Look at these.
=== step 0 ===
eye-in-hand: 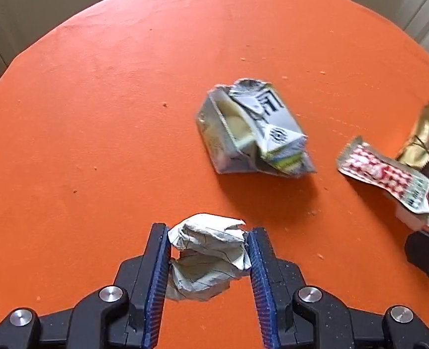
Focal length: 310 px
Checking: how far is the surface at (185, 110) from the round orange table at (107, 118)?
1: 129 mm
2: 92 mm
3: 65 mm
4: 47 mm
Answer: 3
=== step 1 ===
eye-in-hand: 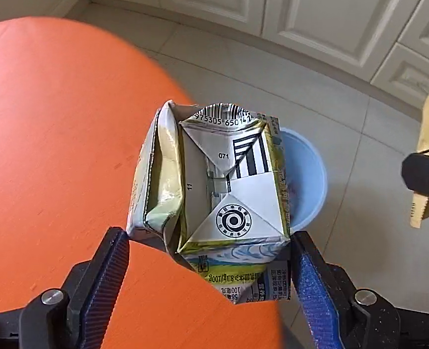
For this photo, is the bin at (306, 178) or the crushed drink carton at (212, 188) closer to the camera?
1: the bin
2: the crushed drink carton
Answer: 2
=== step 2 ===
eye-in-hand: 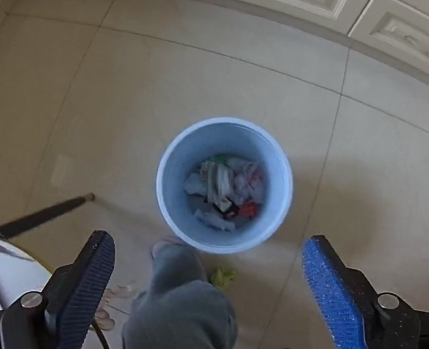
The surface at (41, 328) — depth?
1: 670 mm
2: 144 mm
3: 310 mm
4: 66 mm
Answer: 4
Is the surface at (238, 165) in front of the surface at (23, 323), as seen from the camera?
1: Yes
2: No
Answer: 2
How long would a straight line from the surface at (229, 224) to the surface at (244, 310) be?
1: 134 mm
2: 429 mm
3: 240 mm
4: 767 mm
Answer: 3
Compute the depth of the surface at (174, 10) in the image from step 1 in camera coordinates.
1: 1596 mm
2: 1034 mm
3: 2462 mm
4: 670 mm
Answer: 2
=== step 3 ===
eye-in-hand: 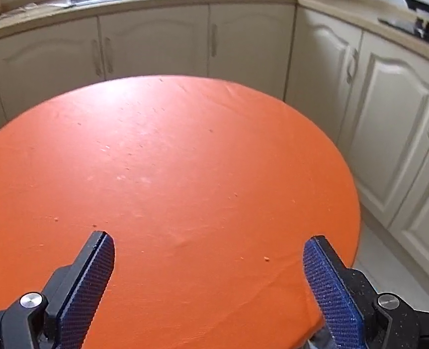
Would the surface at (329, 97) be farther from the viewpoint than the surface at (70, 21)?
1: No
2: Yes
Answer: 2
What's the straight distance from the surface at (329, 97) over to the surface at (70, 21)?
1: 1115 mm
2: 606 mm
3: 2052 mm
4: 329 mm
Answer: 1
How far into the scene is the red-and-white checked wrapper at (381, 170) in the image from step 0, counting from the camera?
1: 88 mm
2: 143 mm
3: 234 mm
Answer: 3
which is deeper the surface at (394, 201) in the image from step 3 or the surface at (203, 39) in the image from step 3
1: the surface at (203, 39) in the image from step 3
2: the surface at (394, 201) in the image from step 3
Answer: 1
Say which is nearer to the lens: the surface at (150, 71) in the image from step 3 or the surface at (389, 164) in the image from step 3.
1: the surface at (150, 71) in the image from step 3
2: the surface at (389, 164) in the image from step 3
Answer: 2
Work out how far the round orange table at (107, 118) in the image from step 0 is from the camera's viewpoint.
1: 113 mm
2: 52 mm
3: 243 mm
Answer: 3
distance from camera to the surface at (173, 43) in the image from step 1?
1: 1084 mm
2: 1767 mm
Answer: 1
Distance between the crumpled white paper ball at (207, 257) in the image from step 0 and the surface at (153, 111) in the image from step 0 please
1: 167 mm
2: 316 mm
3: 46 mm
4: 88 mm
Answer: 1
